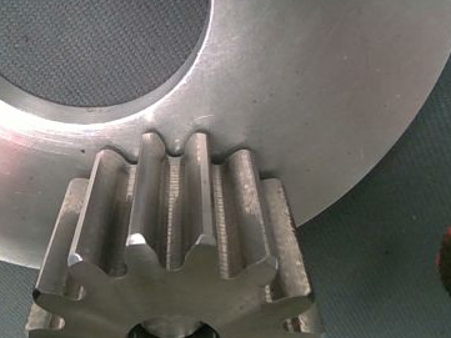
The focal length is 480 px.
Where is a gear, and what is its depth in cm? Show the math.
Position in the image: (176, 304)
Edge pixels: (50, 238), (321, 325)
Apparent span = √((321 - 50)² + (325 - 238)²) = 285 px
Real span ≈ 4.8 cm
Depth = focal length × real span / apparent span = 480 × 4.8 / 285 = 8.1 cm
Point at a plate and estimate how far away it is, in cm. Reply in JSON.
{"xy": [352, 51], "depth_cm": 8.5}
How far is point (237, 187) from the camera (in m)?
0.087
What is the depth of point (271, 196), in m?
0.092
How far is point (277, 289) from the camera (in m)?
0.075
